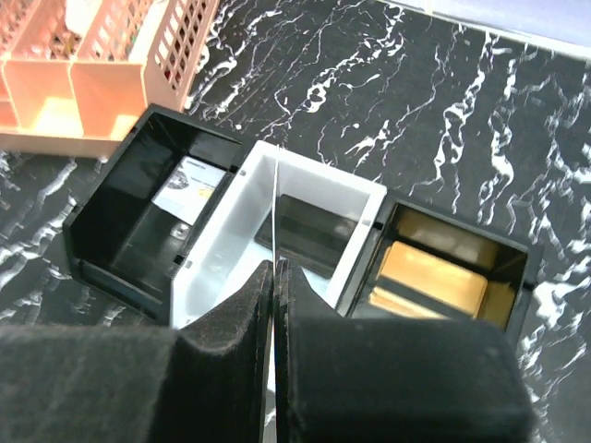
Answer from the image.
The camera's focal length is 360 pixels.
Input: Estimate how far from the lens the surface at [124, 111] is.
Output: About 427 mm.
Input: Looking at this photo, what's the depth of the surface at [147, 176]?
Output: About 372 mm.
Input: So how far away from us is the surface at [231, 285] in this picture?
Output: About 351 mm.
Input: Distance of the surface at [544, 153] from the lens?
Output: About 373 mm.
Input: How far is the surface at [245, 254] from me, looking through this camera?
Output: About 361 mm.
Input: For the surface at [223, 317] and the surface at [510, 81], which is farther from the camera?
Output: The surface at [510, 81].
